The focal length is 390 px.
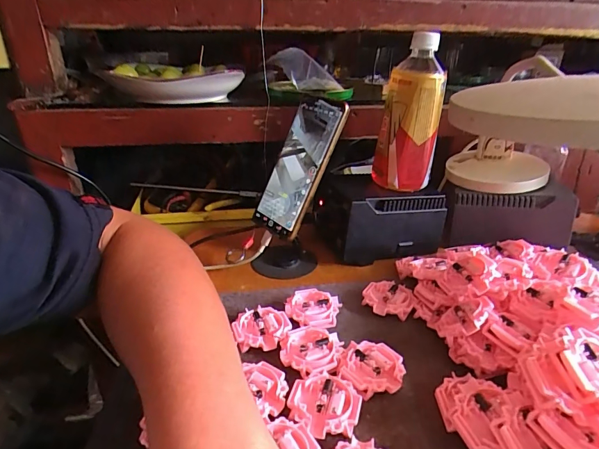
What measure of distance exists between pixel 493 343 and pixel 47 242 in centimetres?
34.6

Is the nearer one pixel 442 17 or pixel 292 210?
pixel 292 210

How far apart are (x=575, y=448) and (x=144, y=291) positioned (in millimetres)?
277

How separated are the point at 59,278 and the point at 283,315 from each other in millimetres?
196

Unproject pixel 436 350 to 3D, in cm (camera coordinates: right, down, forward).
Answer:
(12.6, 11.6, 36.2)

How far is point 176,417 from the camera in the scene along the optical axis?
0.190 m

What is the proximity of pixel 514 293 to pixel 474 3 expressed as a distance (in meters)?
0.471

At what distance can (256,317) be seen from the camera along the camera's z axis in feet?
1.248

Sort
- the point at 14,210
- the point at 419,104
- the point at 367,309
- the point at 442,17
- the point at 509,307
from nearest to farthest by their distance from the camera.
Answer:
the point at 14,210 → the point at 509,307 → the point at 367,309 → the point at 419,104 → the point at 442,17

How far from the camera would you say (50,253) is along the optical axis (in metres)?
0.248

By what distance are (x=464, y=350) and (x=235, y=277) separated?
10.34 inches

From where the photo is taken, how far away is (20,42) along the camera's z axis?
464 mm

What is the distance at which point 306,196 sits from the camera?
43.4cm

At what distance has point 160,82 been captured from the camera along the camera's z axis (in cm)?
48.9

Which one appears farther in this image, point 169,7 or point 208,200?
point 208,200

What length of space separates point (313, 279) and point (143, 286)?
0.808 feet

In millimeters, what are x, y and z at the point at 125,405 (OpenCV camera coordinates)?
(-299, 311, 675)

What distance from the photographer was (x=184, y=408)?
0.193 m

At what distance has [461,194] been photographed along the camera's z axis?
0.521 metres

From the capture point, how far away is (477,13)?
62.3 cm

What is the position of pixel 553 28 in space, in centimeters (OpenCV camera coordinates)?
(38.2, -29.5, 59.1)

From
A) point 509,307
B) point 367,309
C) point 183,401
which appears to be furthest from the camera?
point 367,309
